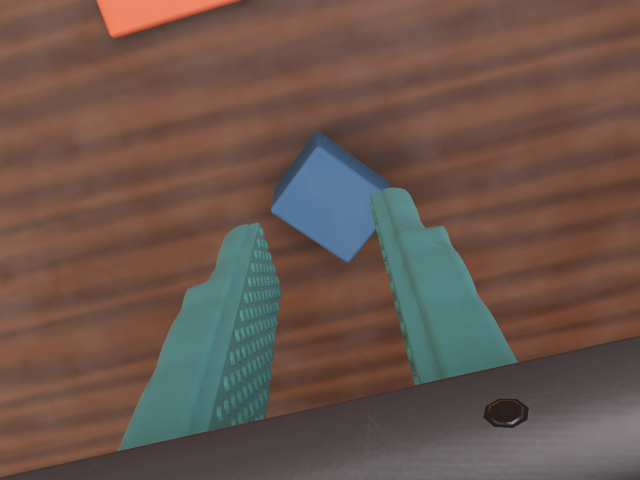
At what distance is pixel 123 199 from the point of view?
40.3 cm

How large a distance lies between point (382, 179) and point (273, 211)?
0.254ft

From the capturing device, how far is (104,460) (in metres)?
0.077

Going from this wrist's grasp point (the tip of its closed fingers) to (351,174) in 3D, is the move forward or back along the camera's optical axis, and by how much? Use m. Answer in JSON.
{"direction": "forward", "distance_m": 0.168}

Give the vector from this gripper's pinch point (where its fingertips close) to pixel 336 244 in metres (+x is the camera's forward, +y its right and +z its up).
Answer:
(0.184, 0.009, -0.002)

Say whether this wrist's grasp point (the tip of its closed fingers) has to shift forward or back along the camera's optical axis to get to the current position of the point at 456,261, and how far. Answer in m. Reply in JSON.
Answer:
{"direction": "back", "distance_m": 0.061}

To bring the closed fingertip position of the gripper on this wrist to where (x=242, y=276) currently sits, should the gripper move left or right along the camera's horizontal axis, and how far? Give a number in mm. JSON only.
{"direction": "left", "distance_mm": 20}

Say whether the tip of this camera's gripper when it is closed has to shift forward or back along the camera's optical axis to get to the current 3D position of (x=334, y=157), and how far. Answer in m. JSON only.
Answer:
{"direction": "forward", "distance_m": 0.165}

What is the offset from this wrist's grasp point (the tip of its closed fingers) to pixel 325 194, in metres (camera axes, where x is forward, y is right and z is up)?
(0.172, 0.002, 0.028)

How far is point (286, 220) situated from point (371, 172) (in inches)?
2.58

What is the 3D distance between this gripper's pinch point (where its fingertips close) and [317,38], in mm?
220

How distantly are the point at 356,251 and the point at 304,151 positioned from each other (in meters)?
0.070

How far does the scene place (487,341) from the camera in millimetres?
97

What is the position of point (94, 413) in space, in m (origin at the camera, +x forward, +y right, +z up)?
(0.467, -0.173, -0.133)

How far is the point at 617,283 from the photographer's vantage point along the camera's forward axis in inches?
17.06

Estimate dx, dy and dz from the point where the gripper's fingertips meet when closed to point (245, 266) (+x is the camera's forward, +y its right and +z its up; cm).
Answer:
(-3.3, -2.0, -0.6)

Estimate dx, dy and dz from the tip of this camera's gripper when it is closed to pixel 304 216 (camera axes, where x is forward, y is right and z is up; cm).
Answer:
(17.7, -1.0, 1.5)

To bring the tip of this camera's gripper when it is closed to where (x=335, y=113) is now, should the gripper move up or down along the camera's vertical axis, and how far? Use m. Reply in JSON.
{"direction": "up", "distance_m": 0.081}

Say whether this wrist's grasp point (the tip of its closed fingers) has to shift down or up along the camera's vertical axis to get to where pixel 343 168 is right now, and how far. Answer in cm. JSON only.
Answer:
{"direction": "up", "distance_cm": 4.2}

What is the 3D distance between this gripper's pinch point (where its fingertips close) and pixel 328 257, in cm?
23.6
